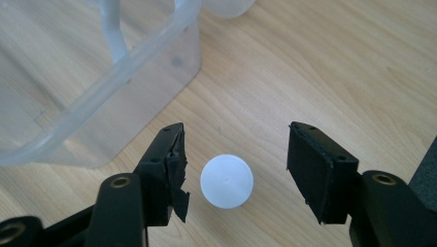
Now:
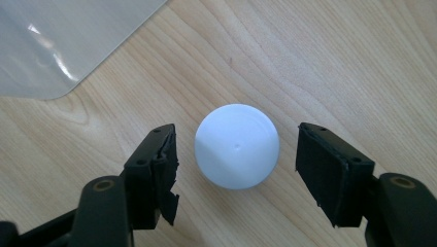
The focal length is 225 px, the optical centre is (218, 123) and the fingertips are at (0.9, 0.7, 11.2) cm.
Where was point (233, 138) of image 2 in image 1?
[223, 175]
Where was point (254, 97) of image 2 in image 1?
[237, 151]
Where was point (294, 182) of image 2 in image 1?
[275, 211]
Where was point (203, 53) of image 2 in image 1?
[200, 125]
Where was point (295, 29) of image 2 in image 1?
[258, 104]
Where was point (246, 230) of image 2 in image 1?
out of view
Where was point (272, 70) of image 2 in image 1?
[247, 132]
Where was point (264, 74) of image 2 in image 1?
[242, 135]
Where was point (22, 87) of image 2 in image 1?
[77, 160]
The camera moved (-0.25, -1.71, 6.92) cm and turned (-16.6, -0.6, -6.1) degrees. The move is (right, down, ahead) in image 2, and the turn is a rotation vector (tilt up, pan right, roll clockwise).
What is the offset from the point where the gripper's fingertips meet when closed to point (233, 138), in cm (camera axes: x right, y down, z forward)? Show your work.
Match in image 1: (223, 175)
Lens distortion: small
With the camera's turn undone = (223, 175) rotated by (16.6, 0.6, 6.1) degrees = (223, 109)
Parallax in y = 109 - 138 = -29 px
Pixels from centre = 109 - 123 = -14 px
Depth = (focal length * move down - pixels from centre * move ahead) / parallax = (225 * (-1.71) - (-14) * 6.92) / (-29) = (-384.75 - (-96.88)) / (-29) = -287.87 / (-29) = 9.9 cm
Right of the camera = (x - centre x) * depth / focal length = (233 - 218) * 9.9 / 225 = 0.7 cm
Down from the camera = (y - centre y) * depth / focal length = (138 - 123) * 9.9 / 225 = 0.7 cm
From the fingertips = (right, down, depth) - fingertips = (0.7, 0.7, 9.9) - (0.9, 0.7, 11.2) = (-0.2, 0.0, -1.3) cm
Is that point where the fingertips would close? yes
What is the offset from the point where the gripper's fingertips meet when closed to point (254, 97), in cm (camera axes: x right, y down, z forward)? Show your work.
Match in image 1: (237, 151)
Lens distortion: small
With the camera's turn undone = (237, 151) rotated by (16.6, 0.6, 6.1) degrees = (240, 87)
Parallax in x = 240 - 254 = -14 px
Pixels from centre = 240 - 218 = 22 px
Depth = (focal length * move right - pixels from centre * move ahead) / parallax = (225 * (-0.25) - 22 * 6.92) / (-14) = (-56.25 - 152.24) / (-14) = -208.49 / (-14) = 14.9 cm
Right of the camera = (x - centre x) * depth / focal length = (254 - 218) * 14.9 / 225 = 2.4 cm
Down from the camera = (y - centre y) * depth / focal length = (97 - 123) * 14.9 / 225 = -1.7 cm
From the fingertips = (right, down, depth) - fingertips = (2.4, -1.7, 14.9) - (0.9, 0.7, 11.2) = (1.5, -2.4, 3.7) cm
Is that point where the fingertips would close? no
